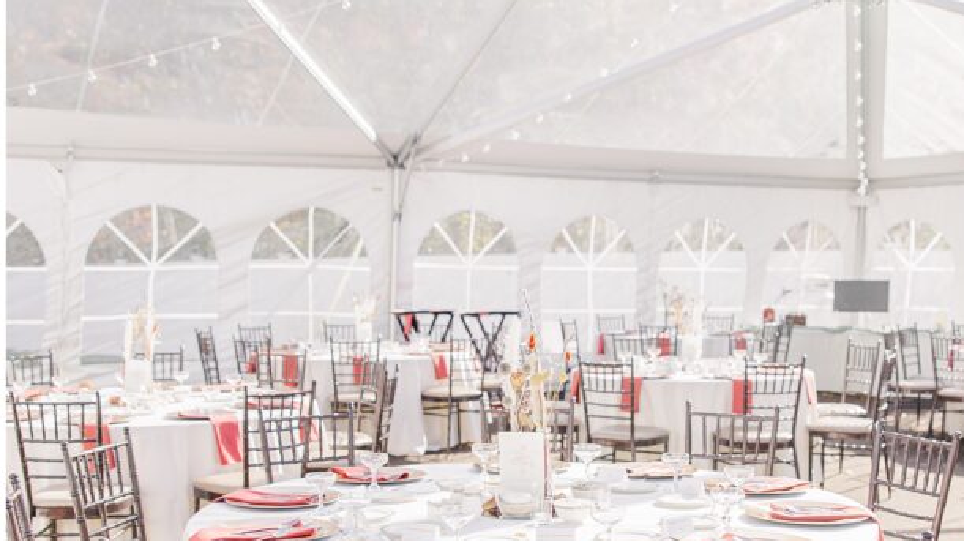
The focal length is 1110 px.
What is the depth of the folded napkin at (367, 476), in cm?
412.1
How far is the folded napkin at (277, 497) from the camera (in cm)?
369.7
